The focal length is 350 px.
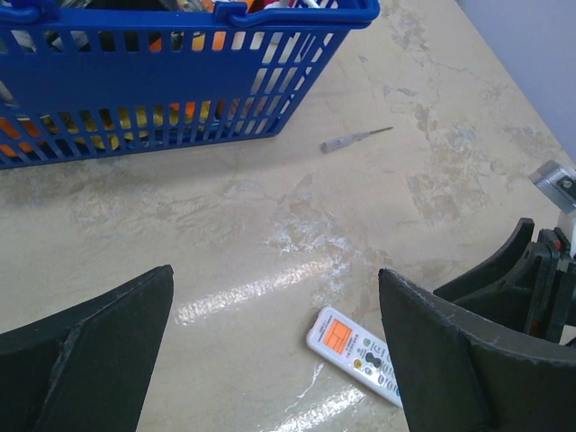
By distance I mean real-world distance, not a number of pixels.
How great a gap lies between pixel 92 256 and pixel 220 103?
0.663 ft

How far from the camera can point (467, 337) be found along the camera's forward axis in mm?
78

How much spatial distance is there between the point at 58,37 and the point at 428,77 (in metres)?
0.570

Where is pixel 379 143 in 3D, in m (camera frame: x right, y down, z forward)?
(0.127, -0.112, 0.522)

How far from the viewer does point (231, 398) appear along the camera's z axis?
33.2 centimetres

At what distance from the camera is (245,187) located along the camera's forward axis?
42.6 centimetres

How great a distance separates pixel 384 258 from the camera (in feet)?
1.457

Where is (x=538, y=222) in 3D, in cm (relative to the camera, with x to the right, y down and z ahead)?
(39.2, 0.6, 55.6)

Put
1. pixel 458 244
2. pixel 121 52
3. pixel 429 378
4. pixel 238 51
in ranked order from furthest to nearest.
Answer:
pixel 458 244 → pixel 238 51 → pixel 121 52 → pixel 429 378

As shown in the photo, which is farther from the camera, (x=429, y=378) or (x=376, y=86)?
(x=376, y=86)

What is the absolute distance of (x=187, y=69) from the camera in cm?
29.6

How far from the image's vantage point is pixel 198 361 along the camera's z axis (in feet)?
1.104

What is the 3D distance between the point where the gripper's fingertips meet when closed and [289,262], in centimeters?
25.8

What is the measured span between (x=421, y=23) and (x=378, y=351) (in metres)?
0.635

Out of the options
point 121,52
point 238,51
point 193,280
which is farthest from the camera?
point 193,280

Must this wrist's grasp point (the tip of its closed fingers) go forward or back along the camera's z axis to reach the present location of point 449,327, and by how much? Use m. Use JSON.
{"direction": "back", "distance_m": 0.062}

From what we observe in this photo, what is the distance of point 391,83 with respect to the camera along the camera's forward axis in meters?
0.586

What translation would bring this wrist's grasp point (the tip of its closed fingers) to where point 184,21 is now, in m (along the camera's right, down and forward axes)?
(-0.067, -0.161, 0.093)

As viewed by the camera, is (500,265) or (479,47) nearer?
(500,265)

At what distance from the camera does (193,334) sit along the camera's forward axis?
344 mm

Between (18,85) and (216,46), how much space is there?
0.150 metres

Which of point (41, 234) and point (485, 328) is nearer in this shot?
point (485, 328)

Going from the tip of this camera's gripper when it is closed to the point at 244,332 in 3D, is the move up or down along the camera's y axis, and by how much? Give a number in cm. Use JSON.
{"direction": "down", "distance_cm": 9.2}

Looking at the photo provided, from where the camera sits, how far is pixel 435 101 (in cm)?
60.1

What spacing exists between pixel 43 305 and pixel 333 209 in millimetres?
324

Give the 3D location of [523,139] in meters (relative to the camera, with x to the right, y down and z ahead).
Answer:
(0.418, -0.144, 0.632)

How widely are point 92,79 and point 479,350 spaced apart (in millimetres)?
314
